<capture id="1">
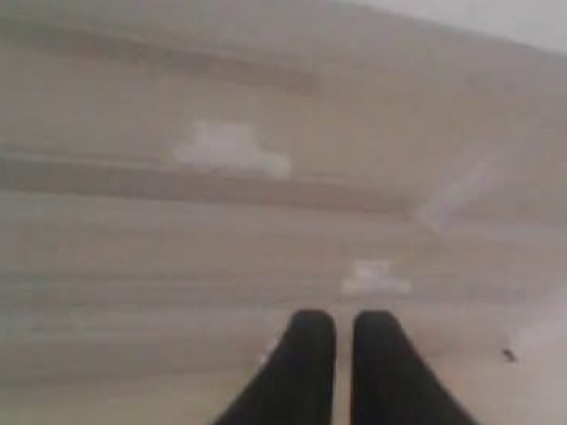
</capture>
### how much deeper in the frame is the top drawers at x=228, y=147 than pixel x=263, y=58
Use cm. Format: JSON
{"value_cm": 3.3}

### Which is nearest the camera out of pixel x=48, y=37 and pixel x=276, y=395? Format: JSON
{"value": "pixel x=276, y=395"}

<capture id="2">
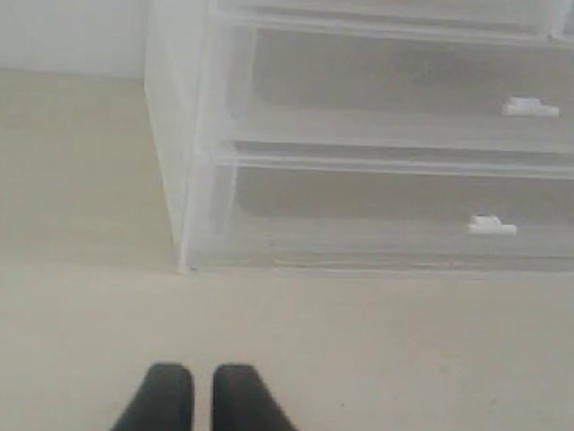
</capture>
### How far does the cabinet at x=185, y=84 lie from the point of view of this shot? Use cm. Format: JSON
{"value_cm": 45.0}

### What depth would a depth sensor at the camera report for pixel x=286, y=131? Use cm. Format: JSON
{"value_cm": 44.3}

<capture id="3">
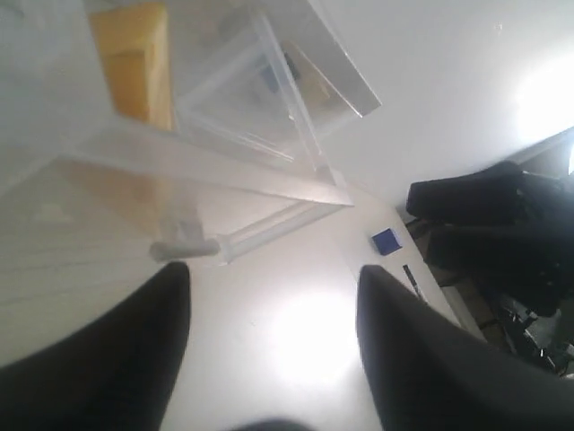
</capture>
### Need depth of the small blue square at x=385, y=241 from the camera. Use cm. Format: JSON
{"value_cm": 134.2}

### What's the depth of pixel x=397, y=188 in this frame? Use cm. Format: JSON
{"value_cm": 186.6}

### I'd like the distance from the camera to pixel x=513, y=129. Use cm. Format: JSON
{"value_cm": 174.7}

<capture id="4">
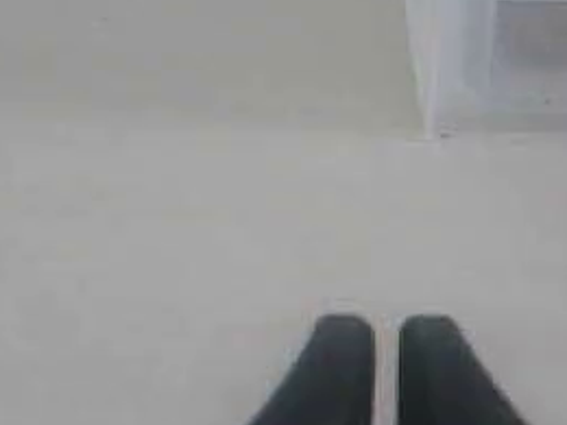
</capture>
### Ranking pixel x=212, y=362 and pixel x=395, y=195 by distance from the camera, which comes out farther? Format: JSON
{"value": "pixel x=395, y=195"}

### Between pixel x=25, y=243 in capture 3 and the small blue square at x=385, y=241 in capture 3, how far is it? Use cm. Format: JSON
{"value_cm": 115.1}

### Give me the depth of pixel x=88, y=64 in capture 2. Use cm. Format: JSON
{"value_cm": 65.2}

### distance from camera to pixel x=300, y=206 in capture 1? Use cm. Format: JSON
{"value_cm": 23.7}

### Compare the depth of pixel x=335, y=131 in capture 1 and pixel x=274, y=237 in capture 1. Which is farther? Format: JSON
{"value": "pixel x=274, y=237 in capture 1"}

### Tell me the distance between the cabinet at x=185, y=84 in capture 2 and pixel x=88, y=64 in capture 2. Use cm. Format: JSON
{"value_cm": 23.2}

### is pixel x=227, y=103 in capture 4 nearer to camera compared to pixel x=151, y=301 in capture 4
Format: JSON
{"value": false}

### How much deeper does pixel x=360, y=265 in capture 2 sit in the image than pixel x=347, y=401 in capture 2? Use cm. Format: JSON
{"value_cm": 10.1}

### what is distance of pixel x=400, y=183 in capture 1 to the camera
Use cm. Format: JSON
{"value_cm": 23.5}

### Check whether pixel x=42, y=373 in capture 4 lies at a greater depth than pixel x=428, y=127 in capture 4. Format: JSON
{"value": false}

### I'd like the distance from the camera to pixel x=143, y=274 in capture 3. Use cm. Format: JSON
{"value_cm": 38.5}

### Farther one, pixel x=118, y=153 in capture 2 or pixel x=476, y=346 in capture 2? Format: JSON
{"value": "pixel x=118, y=153 in capture 2"}

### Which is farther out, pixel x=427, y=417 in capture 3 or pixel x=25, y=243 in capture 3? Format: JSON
{"value": "pixel x=25, y=243 in capture 3"}

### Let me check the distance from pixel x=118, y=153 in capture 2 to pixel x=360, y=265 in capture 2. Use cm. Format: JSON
{"value_cm": 19.2}

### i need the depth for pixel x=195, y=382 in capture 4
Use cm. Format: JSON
{"value_cm": 35.9}

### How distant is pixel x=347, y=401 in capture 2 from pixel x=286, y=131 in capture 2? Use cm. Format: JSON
{"value_cm": 14.4}

